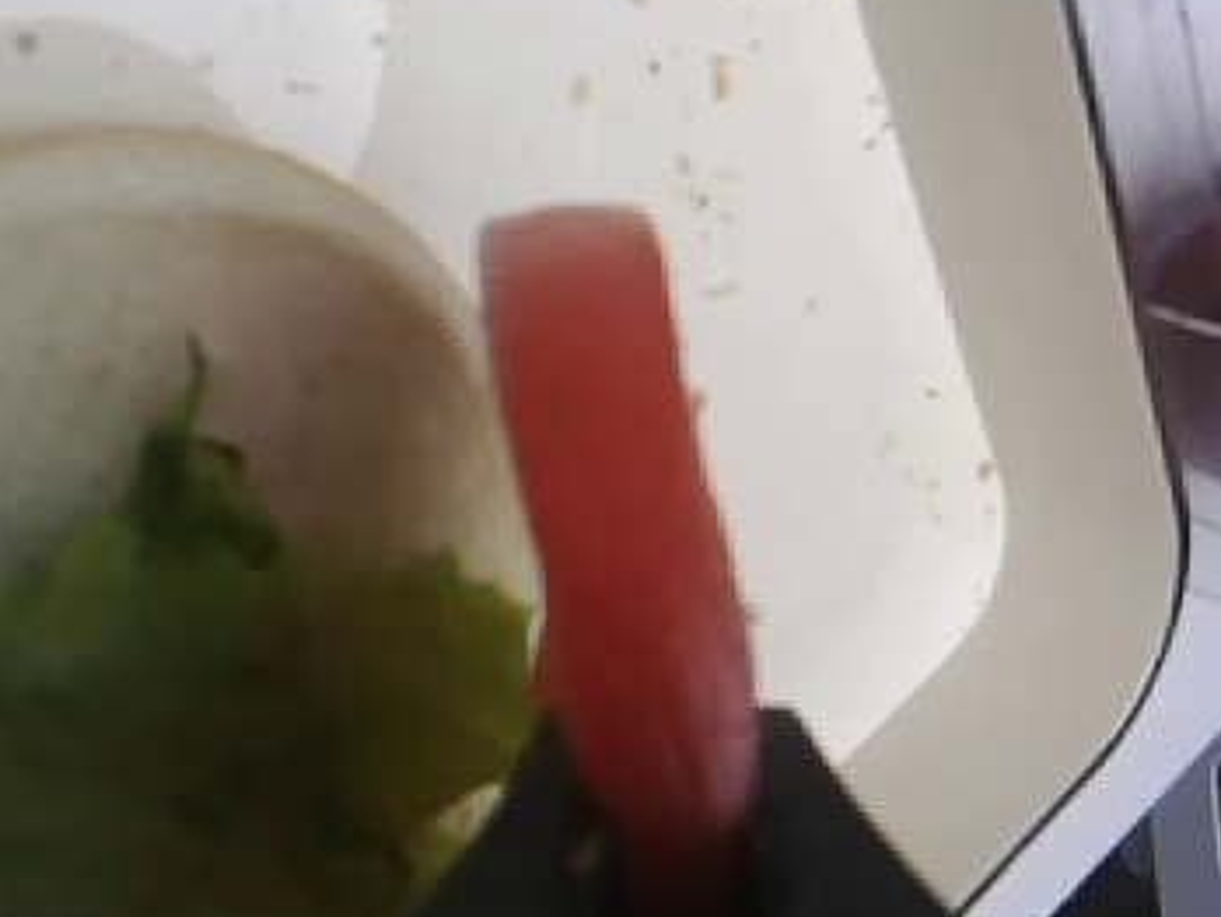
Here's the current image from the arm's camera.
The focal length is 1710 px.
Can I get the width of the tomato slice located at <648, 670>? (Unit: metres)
0.011 metres.
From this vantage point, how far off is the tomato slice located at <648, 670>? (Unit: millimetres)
103 millimetres.
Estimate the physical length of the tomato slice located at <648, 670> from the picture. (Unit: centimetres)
4.6 centimetres.
